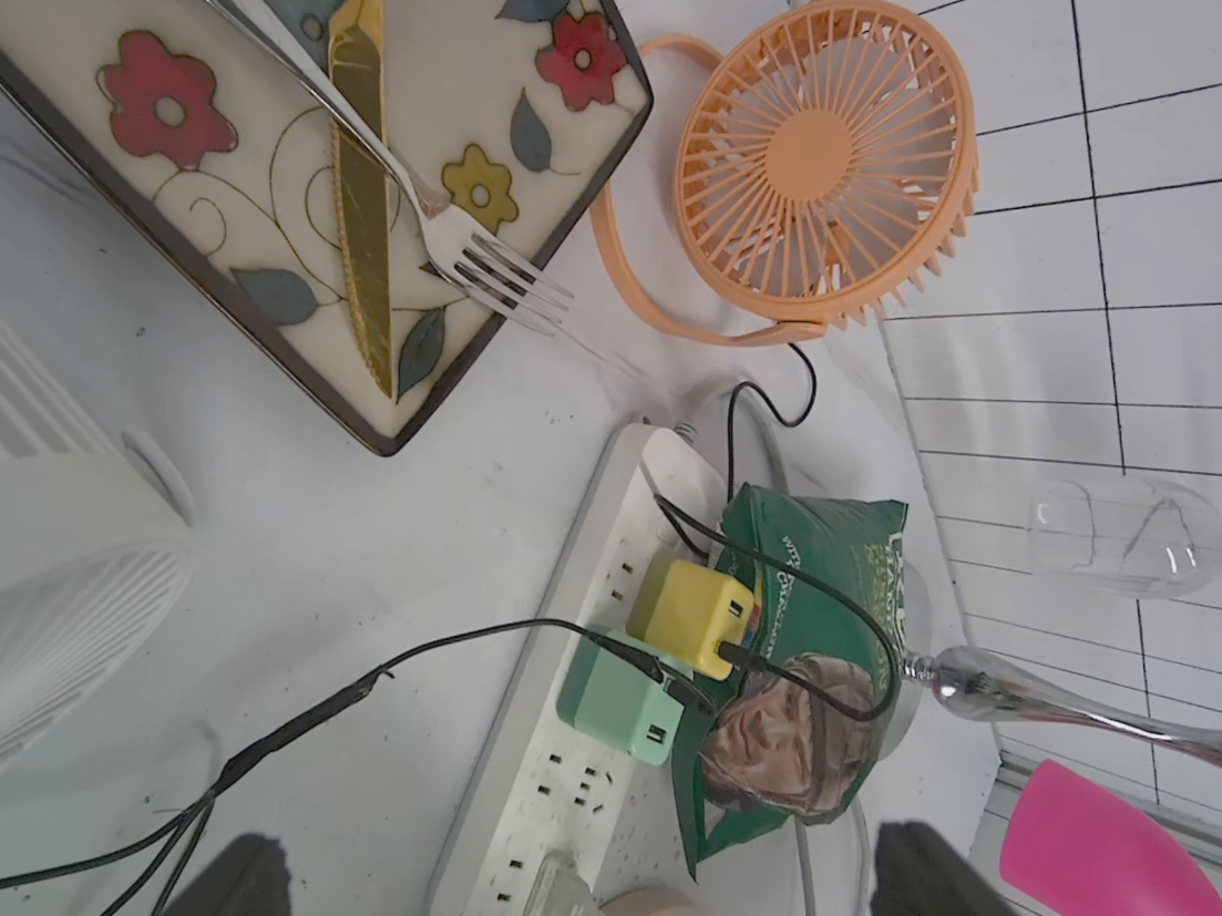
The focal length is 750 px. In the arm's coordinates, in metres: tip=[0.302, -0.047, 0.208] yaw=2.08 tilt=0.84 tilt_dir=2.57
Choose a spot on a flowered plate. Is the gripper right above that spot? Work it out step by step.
Flowered plate: at (191, 55)
Going straight down, the gripper lands at: (102, 554)
Offset right in the image ≈ 0.027 m
Offset up in the image ≈ 0.140 m
Image right, in the arm's axes = (cos(yaw), sin(yaw)) = (cos(2.08), sin(2.08)) = (-0.487, 0.873)
Image up, in the arm's axes = (-sin(yaw), cos(yaw)) = (-0.873, -0.487)
Move = offset right × image right + offset up × image up = 0.027 × (-0.487, 0.873) + 0.140 × (-0.873, -0.487) = (-0.135, -0.045) m
New position = tip + move = (0.302, -0.047) + (-0.135, -0.045) = (0.167, -0.092) m
Length of the move = √((-0.135)² + (-0.045)²) = 0.142 m
Lined up (within 0.02 m)? 0.142 ≥ 0.02, so no
